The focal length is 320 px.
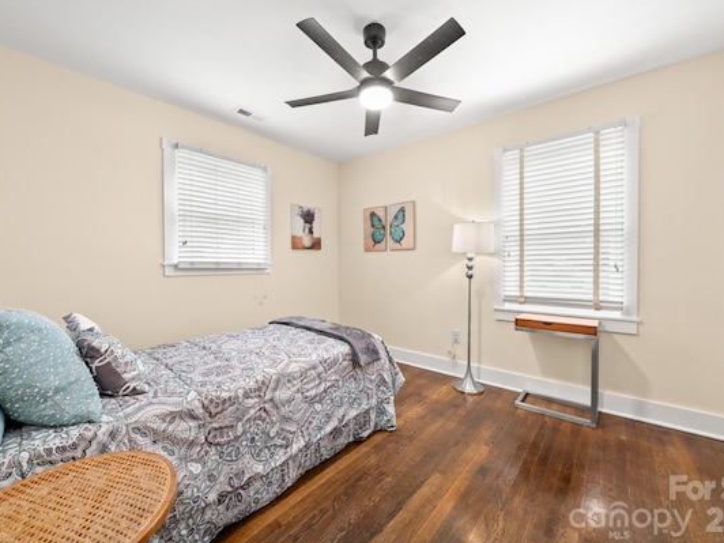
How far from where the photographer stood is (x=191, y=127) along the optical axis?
301 cm

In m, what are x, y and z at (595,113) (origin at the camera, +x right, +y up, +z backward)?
(1.90, 1.28, -2.48)

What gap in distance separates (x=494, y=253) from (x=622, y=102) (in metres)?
1.52

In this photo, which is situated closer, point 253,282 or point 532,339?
point 532,339

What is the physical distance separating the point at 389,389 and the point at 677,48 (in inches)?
120

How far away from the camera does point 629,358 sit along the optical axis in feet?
7.89

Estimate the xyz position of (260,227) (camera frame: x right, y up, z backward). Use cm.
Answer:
(-111, 49, -357)

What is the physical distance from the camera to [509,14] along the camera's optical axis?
1.77m

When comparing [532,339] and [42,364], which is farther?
[532,339]

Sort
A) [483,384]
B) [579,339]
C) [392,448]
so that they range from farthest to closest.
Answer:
[483,384], [579,339], [392,448]

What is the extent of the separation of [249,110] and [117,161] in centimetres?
116

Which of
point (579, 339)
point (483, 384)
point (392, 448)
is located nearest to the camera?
point (392, 448)

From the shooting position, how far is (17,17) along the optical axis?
6.21ft

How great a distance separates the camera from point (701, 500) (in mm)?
1584

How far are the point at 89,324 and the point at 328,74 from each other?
223cm

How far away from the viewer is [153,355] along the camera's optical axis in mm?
2132

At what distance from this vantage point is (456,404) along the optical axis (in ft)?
8.96

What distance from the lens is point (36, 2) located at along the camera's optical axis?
1787 mm

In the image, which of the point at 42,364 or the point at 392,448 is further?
the point at 392,448

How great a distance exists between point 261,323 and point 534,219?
299 cm

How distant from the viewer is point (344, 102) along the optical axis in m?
2.80

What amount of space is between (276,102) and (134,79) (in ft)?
3.47

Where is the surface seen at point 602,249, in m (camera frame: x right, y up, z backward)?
(1.96, 0.18, -2.50)
